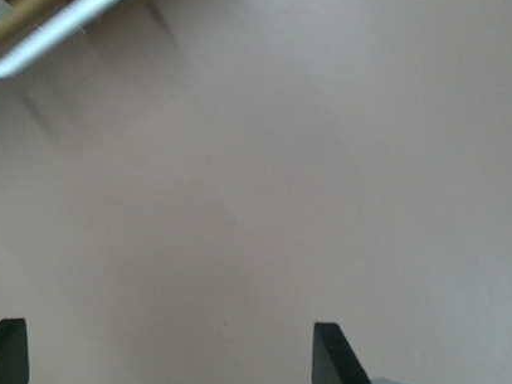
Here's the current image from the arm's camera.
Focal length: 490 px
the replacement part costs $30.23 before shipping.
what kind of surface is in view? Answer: a plain, smooth greyish-beige surface
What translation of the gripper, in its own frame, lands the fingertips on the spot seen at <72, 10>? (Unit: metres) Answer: left by 0.086 / up by 0.143 / forward by 0.210
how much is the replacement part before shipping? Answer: $30.23
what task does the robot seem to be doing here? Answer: it's hard to tell, since the gripper is just over a mostly bare surface.
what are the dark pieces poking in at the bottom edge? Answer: they look like the gripper's fingers.
